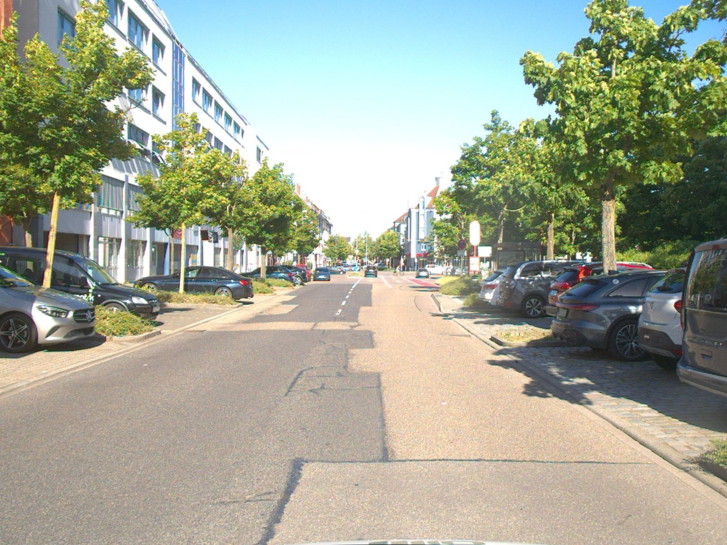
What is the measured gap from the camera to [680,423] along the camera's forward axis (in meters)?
7.17

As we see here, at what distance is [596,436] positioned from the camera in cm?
691

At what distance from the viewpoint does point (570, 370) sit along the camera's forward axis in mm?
10874

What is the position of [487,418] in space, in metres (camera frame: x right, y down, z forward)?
(1.27, 1.43, 7.46)

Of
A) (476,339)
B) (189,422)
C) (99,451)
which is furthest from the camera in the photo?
(476,339)

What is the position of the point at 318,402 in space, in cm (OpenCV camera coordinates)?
(-49, 138, 817)

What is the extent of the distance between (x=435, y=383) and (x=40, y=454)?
502 centimetres

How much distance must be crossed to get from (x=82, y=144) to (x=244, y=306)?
34.6 feet

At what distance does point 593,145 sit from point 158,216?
33.2 meters

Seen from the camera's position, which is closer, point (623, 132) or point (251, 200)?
point (623, 132)

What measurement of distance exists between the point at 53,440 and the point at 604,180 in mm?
11511

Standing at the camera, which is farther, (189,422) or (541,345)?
(541,345)

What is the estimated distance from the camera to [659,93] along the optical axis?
518 inches

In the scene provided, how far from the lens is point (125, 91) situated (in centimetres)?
1655

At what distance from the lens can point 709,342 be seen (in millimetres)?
7257

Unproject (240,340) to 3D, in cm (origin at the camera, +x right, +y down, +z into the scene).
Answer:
(-241, 128, 1451)

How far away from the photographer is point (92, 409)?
25.7ft

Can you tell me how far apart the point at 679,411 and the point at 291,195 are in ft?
138

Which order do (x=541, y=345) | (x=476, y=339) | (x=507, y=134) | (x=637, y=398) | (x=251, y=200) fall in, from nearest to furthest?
1. (x=637, y=398)
2. (x=541, y=345)
3. (x=476, y=339)
4. (x=507, y=134)
5. (x=251, y=200)

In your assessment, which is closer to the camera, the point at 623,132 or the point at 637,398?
the point at 637,398

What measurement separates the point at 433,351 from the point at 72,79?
30.1ft

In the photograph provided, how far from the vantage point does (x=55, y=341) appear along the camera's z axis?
12.8 metres

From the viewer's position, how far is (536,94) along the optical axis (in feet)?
51.6
